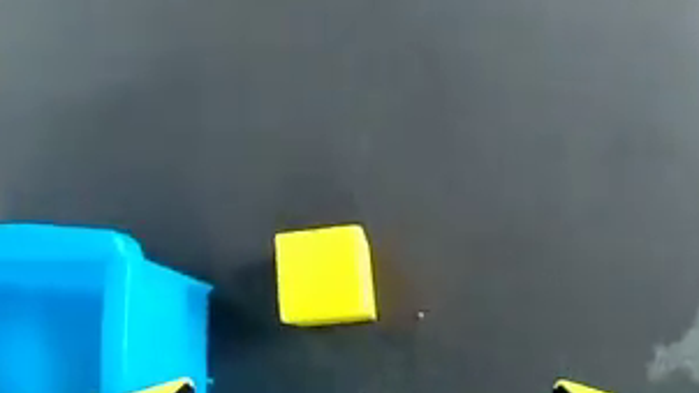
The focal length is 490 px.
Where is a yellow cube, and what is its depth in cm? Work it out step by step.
Location: (327, 283)
Endpoints: (278, 281), (371, 272)
Span in the image = √((371 - 278)² + (281 - 272)²) = 93 px
True span ≈ 3.1 cm
Depth = focal length × true span / span in the image = 490 × 3.1 / 93 = 16.3 cm
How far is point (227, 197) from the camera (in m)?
0.200
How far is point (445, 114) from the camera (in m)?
0.201
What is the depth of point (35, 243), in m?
0.131
